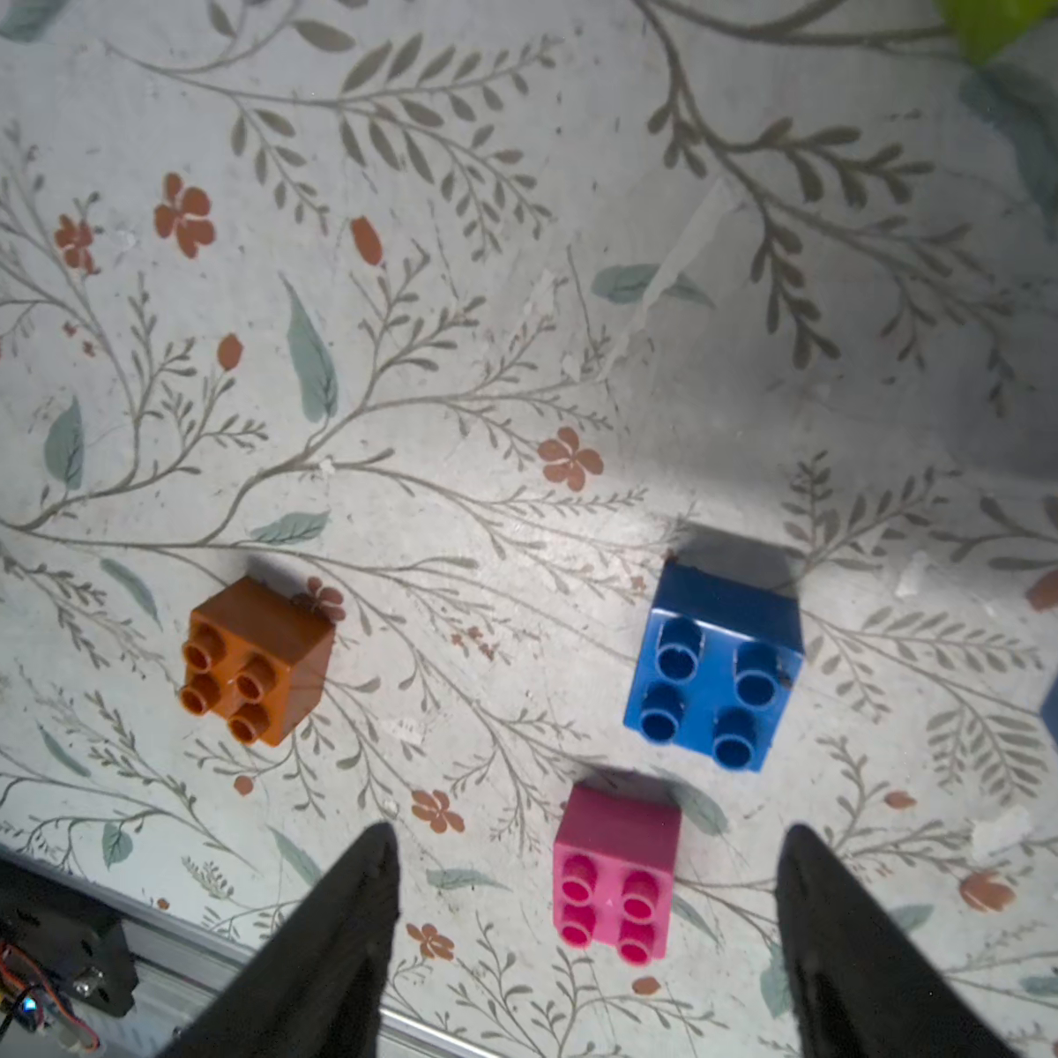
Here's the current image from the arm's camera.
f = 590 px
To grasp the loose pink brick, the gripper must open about 31 millimeters.
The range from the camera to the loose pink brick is 151 millimeters.
